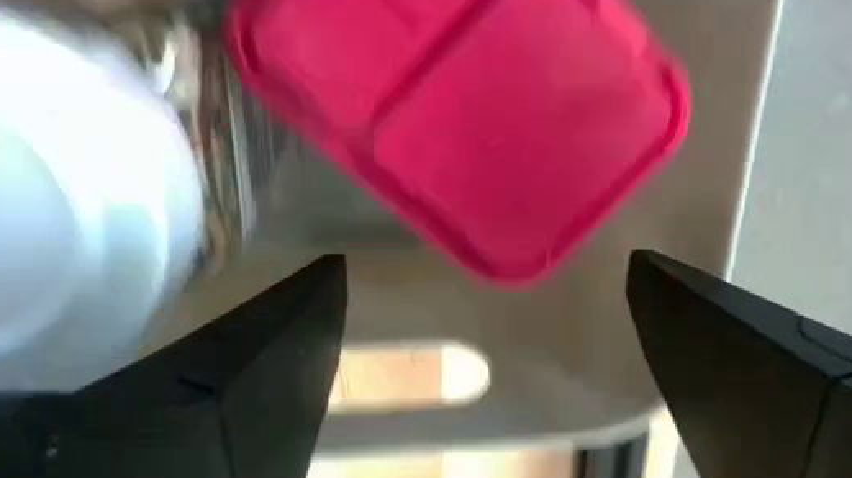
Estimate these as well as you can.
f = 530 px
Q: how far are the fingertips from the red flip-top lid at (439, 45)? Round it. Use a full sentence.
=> The distance separating the red flip-top lid from the fingertips is 5cm.
